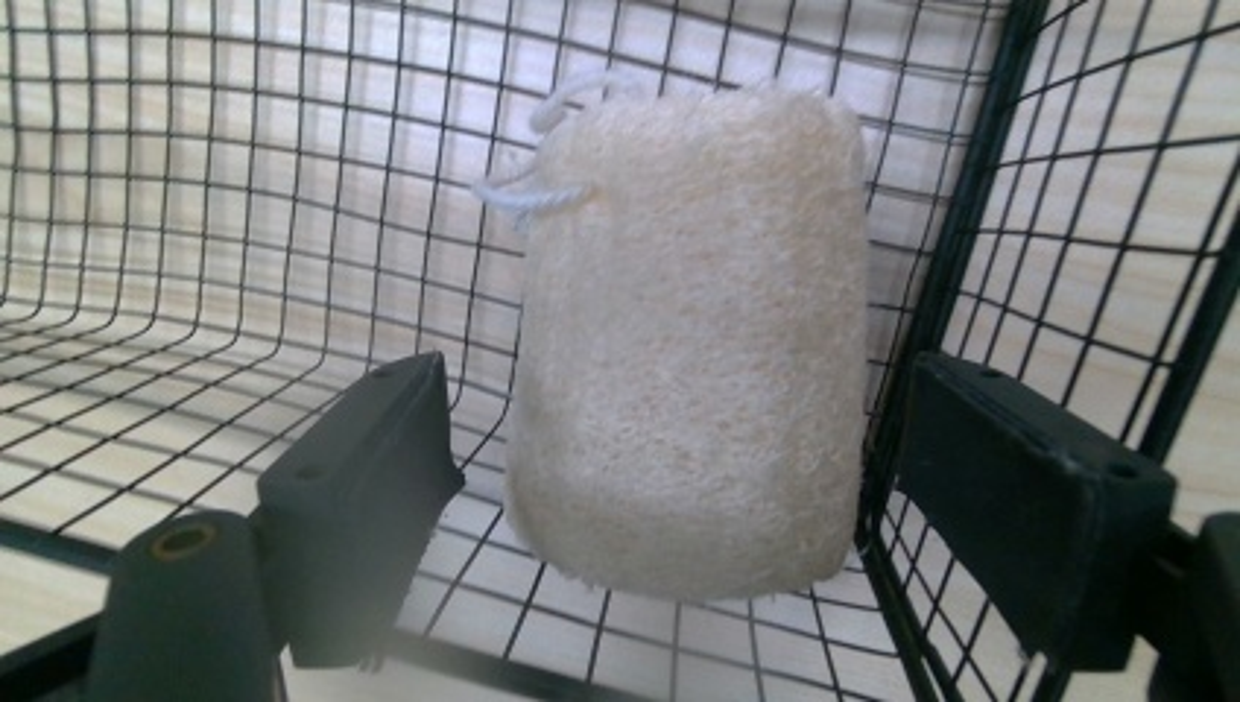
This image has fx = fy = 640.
Question: how wide is the pale loofah sponge, more than 0.99 inches? Write 1 for yes and 0 for no.
Answer: 1

Question: Find the depth of the basket. Measure in inches. Just the number.
Answer: 6.8

